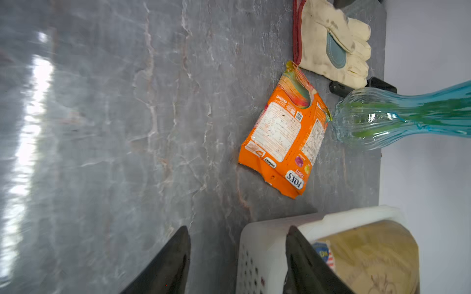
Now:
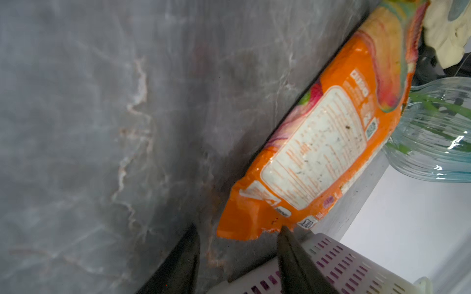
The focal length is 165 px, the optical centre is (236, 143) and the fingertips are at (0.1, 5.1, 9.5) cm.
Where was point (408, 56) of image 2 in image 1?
[309, 87]
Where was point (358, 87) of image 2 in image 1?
[281, 100]
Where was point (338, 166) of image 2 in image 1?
[288, 134]
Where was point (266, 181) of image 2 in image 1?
[254, 140]
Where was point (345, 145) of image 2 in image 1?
[286, 123]
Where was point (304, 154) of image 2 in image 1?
[267, 127]
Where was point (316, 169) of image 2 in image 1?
[276, 134]
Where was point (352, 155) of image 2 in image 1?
[293, 128]
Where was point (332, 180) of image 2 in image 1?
[289, 142]
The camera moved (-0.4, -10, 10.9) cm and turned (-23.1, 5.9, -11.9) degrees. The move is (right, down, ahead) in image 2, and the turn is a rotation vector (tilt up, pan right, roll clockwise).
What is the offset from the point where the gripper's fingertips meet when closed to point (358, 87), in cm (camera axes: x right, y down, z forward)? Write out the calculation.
Match in image 1: (281, 100)
Lens distortion: small
Corrected for the turn = (281, 100) rotated by (23.1, -5.9, 11.9) degrees = (287, 30)
Parallax in x = 287 - 358 = -71 px
Pixels from centre = 287 - 236 = 51 px
Depth = (focal length * move right - pixels from centre * move ahead) / parallax = (165 * (-0.4) - 51 * 10.9) / (-71) = (-66 - 555.9) / (-71) = -621.9 / (-71) = 8.8 cm
Right of the camera ≈ 6.5 cm
Down from the camera ≈ -2.8 cm
From the fingertips = (right, down, depth) - fingertips = (6.5, -2.8, 8.8) - (0.1, 5.1, 9.5) = (6.4, -7.9, -0.7) cm
Between the fingers? no
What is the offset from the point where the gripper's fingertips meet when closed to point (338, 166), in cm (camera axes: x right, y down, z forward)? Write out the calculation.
Match in image 1: (288, 134)
Lens distortion: small
Corrected for the turn = (288, 134) rotated by (23.1, -5.9, 11.9) degrees = (282, 74)
Parallax in y = 74 - 166 = -92 px
Pixels from centre = 74 - 143 = -69 px
Depth = (focal length * move down - pixels from centre * move ahead) / parallax = (165 * (-10) - (-69) * 10.9) / (-92) = (-1650 - (-752.1)) / (-92) = -897.9 / (-92) = 9.8 cm
Right of the camera = (x - centre x) * depth / focal length = (338 - 236) * 9.8 / 165 = 6.1 cm
Down from the camera = (y - centre y) * depth / focal length = (166 - 143) * 9.8 / 165 = 1.4 cm
From the fingertips = (right, down, depth) - fingertips = (6.1, 1.4, 9.8) - (0.1, 5.1, 9.5) = (6.0, -3.7, 0.3) cm
Between the fingers? no
